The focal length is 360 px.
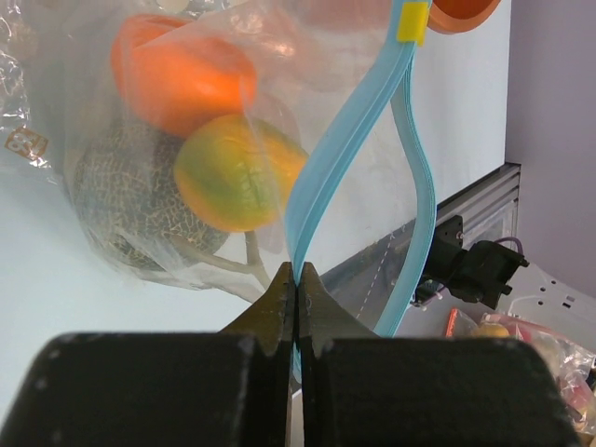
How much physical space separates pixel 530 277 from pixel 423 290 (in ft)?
0.633

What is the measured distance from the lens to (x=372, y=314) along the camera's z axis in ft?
1.859

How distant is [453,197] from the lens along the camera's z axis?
25.12 inches

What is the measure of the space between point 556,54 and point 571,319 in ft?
1.489

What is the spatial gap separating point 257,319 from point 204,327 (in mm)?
340

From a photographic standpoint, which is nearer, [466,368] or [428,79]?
[466,368]

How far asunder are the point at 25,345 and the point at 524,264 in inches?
21.83

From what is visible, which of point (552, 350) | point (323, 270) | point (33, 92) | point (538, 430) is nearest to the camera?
point (538, 430)

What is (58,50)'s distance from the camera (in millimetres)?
254

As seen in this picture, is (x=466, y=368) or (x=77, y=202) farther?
(x=77, y=202)

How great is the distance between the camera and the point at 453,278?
521 mm

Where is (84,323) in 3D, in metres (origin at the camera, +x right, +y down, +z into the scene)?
(-0.196, 0.094, 0.326)

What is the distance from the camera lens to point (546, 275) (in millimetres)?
452

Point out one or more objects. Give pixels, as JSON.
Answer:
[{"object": "zipper", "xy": [349, 130]}]

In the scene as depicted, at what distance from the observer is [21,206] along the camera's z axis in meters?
0.276

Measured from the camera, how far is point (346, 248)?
1.653ft

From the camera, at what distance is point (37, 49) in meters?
0.249

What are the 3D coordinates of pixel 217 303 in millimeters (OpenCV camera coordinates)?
(-90, 91, 399)
